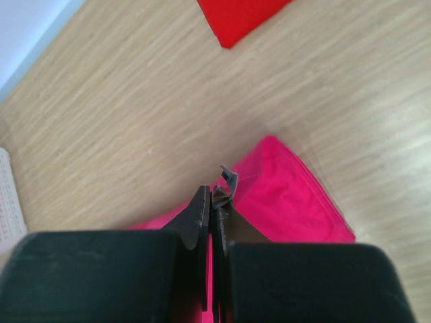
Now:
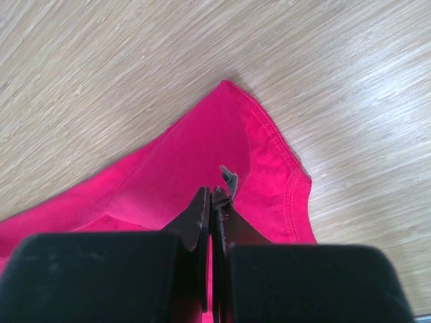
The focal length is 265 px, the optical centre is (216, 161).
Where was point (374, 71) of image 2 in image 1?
[409, 145]
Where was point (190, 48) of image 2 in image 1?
[246, 121]
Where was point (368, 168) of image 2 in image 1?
[411, 233]
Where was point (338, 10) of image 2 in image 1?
[373, 96]
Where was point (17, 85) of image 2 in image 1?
[102, 144]
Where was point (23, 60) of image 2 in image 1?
[111, 126]
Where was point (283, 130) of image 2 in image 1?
[326, 193]
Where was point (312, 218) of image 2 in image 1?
hidden
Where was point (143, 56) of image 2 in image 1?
[207, 126]
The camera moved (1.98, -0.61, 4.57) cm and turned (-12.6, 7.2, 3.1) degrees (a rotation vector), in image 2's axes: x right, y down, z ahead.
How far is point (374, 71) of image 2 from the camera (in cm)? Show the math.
Same point in image 1: (409, 145)
Lens distortion: small
With the camera's turn undone = (409, 145) rotated by (12.6, -7.2, -3.1) degrees = (366, 79)
Shift in x = 366 − 374 = -8 px, too small to triangulate
Estimated depth ≈ 23.7 cm
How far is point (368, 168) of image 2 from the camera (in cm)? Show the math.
Same point in image 1: (411, 233)
Lens distortion: small
With the camera's turn undone = (411, 233) rotated by (12.6, -7.2, -3.1) degrees = (361, 161)
Shift in x = 361 − 368 = -7 px, too small to triangulate
Estimated depth ≈ 26.7 cm
